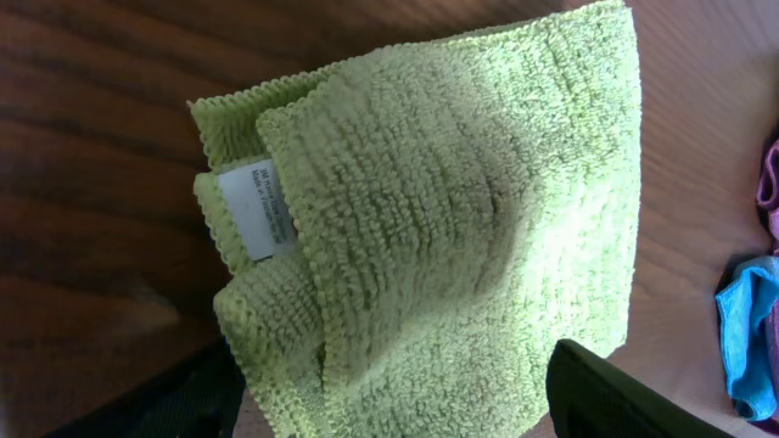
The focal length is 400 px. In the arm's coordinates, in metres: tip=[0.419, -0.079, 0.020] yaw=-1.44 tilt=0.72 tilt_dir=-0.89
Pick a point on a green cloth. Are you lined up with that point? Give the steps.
Green cloth: pixel (450, 145)
Going straight down, the gripper lands at: (327, 320)
Error right in the image ≈ 0.015 m
Error up in the image ≈ 0.052 m
Image right, in the arm's axes = (cos(yaw), sin(yaw)) = (cos(-1.44), sin(-1.44)) = (0.130, -0.991)
Image up, in the arm's axes = (-sin(yaw), cos(yaw)) = (0.991, 0.130)
Move = error right × image right + error up × image up = 0.015 × (0.130, -0.991) + 0.052 × (0.991, 0.130) = (0.053, -0.008) m
Goal = tip + move = (0.419, -0.079) + (0.053, -0.008) = (0.472, -0.087) m
Length of the move = √(0.053² + (-0.008)²) = 0.054 m
Lined up (within 0.02 m)? 0.054 ≥ 0.02, so no
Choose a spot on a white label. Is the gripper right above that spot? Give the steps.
White label: pixel (250, 183)
Going straight down, the gripper lands at: (327, 320)
Error right in the image ≈ -0.027 m
Error up in the image ≈ 0.042 m
Image right, in the arm's axes = (cos(yaw), sin(yaw)) = (cos(-1.44), sin(-1.44)) = (0.130, -0.991)
Image up, in the arm's axes = (-sin(yaw), cos(yaw)) = (0.991, 0.130)
Move = error right × image right + error up × image up = -0.027 × (0.130, -0.991) + 0.042 × (0.991, 0.130) = (0.038, 0.032) m
Goal = tip + move = (0.419, -0.079) + (0.038, 0.032) = (0.457, -0.047) m
Length of the move = √(0.038² + 0.032²) = 0.050 m
Lined up (within 0.02 m)? 0.050 ≥ 0.02, so no
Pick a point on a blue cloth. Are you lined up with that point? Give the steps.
Blue cloth: pixel (747, 297)
Going straight down, the gripper lands at: (327, 320)
Error right in the image ≈ 0.432 m
Error up in the image ≈ -0.066 m (measured in the arm's xy plane; from this camera angle, the point appears above the landing spot)
Image right, in the arm's axes = (cos(yaw), sin(yaw)) = (cos(-1.44), sin(-1.44)) = (0.130, -0.991)
Image up, in the arm's axes = (-sin(yaw), cos(yaw)) = (0.991, 0.130)
Move = error right × image right + error up × image up = 0.432 × (0.130, -0.991) + (-0.066) × (0.991, 0.130) = (-0.009, -0.437) m
Goal = tip + move = (0.419, -0.079) + (-0.009, -0.437) = (0.410, -0.516) m
Length of the move = √((-0.009)² + (-0.437)²) = 0.437 m
Lined up (within 0.02 m)? 0.437 ≥ 0.02, so no
